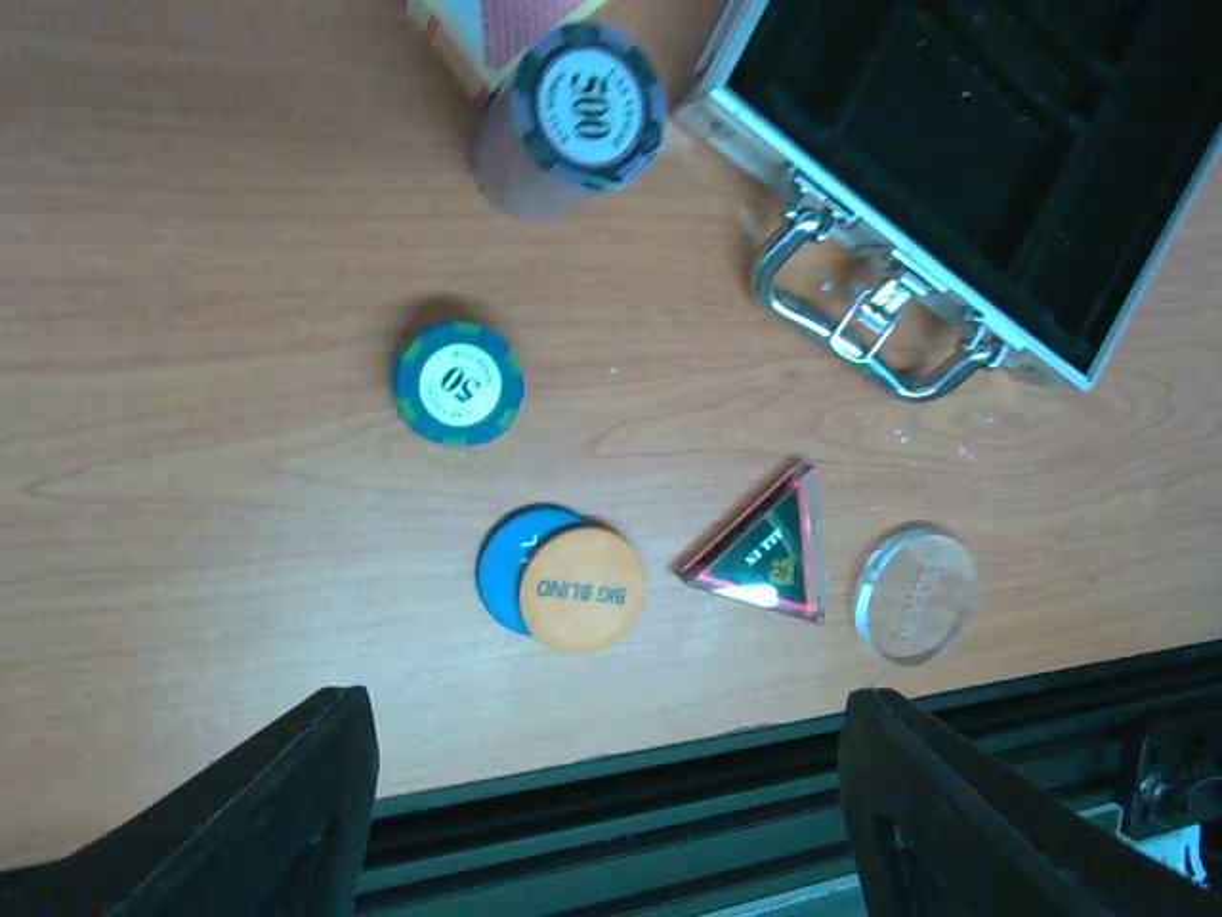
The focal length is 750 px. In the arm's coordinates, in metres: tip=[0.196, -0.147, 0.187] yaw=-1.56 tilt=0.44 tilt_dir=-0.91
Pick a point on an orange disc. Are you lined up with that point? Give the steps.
Orange disc: at (583, 589)
Where the gripper would land: (430, 480)
Offset right in the image ~ 0.053 m
Offset up in the image ~ -0.043 m
Image right, in the arm's axes = (cos(yaw), sin(yaw)) = (cos(-1.56), sin(-1.56)) = (0.011, -1.000)
Image up, in the arm's axes = (-sin(yaw), cos(yaw)) = (1.000, 0.011)
Move = offset right * image right + offset up * image up = 0.053 * (0.011, -1.000) + (-0.043) * (1.000, 0.011) = (-0.042, -0.053) m
New position = tip + move = (0.196, -0.147) + (-0.042, -0.053) = (0.154, -0.200) m
Length of the move = sqrt((-0.042)**2 + (-0.053)**2) = 0.068 m
Lined up (within 0.02 m)? 0.068 >= 0.02, so no
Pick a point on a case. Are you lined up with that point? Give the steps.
Case: at (993, 316)
Where the gripper would land: (430, 480)
Offset right in the image ~ 0.208 m
Offset up in the image ~ 0.057 m
Image right, in the arm's axes = (cos(yaw), sin(yaw)) = (cos(-1.56), sin(-1.56)) = (0.011, -1.000)
Image up, in the arm's axes = (-sin(yaw), cos(yaw)) = (1.000, 0.011)
Move = offset right * image right + offset up * image up = 0.208 * (0.011, -1.000) + 0.057 * (1.000, 0.011) = (0.059, -0.207) m
New position = tip + move = (0.196, -0.147) + (0.059, -0.207) = (0.255, -0.354) m
Length of the move = sqrt(0.059**2 + (-0.207)**2) = 0.215 m
Lined up (within 0.02 m)? 0.215 >= 0.02, so no
